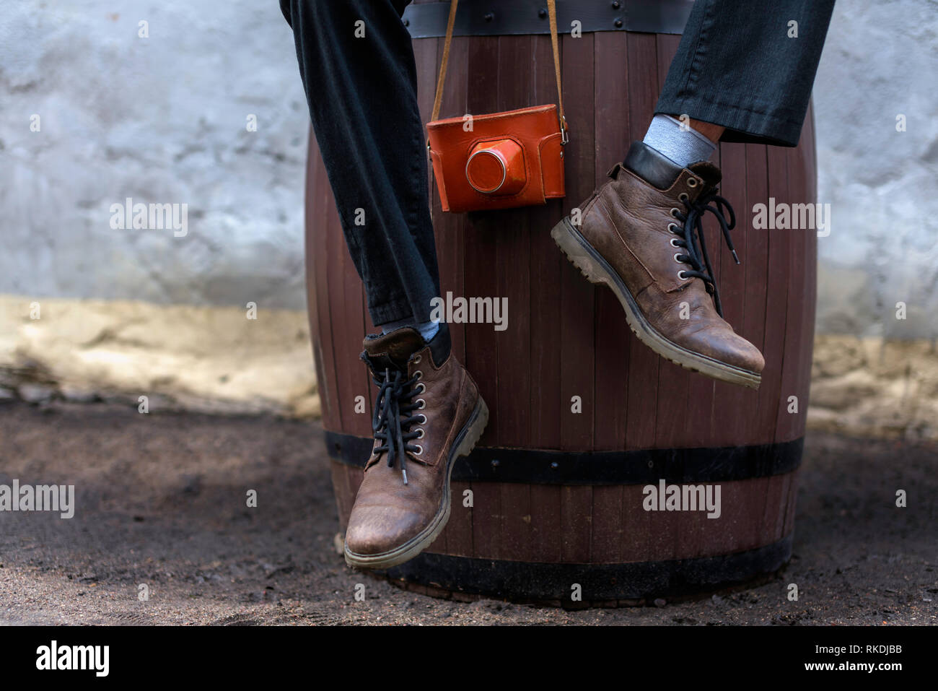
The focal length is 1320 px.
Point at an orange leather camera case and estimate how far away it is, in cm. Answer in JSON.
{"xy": [494, 132], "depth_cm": 160.1}
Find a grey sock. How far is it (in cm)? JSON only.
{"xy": [677, 141], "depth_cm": 150.7}
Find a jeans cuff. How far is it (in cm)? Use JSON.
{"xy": [737, 121], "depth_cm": 147.5}
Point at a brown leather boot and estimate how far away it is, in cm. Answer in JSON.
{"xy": [663, 260], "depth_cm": 151.0}
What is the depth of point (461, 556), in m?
1.75
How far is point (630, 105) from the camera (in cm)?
166.0
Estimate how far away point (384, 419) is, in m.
1.56
